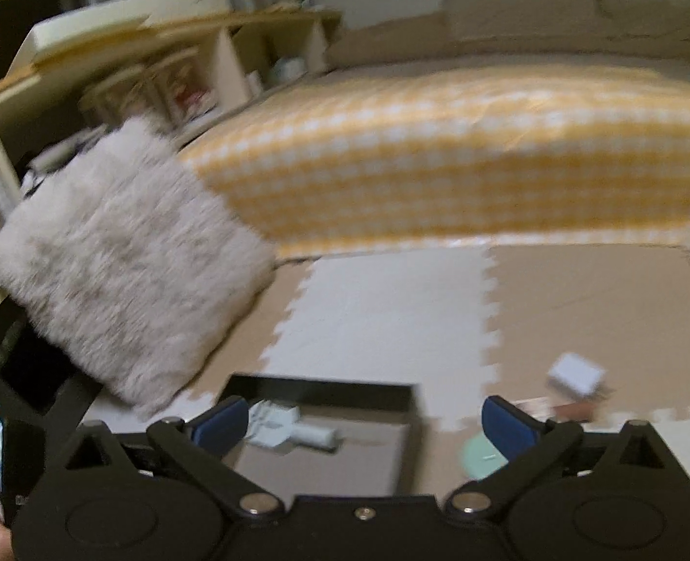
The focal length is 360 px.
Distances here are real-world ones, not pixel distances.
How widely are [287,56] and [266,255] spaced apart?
1256mm

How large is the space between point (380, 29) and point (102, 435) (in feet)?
5.63

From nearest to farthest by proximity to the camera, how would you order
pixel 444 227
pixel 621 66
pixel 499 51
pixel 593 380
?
pixel 593 380 < pixel 444 227 < pixel 621 66 < pixel 499 51

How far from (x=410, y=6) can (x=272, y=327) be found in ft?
5.60

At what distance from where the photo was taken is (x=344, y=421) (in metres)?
0.34

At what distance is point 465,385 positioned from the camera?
339mm

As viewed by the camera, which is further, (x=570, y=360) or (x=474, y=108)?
(x=474, y=108)

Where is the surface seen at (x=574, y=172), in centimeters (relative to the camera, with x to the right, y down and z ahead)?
(28.5, -14.2, 37.5)

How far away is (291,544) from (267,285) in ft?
1.87

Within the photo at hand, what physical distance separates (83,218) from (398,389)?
43.7 cm

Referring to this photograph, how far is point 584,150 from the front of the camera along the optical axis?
1.137 ft

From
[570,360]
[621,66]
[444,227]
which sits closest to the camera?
[570,360]

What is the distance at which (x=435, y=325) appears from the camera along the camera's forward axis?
0.42 metres

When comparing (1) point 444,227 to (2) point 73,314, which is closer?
(2) point 73,314

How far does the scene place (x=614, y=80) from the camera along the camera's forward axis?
14.75 inches

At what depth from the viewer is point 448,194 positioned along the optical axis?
18.39 inches

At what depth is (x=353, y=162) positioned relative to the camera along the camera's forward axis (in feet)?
1.52

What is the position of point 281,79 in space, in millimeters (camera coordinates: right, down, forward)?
(-254, -775, 1230)

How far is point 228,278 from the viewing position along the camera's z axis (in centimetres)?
50.6

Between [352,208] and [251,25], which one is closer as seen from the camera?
[352,208]

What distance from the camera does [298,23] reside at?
1231mm

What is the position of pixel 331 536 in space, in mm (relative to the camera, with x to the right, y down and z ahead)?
(-3, 39, 46)

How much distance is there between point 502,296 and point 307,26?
1.47 meters
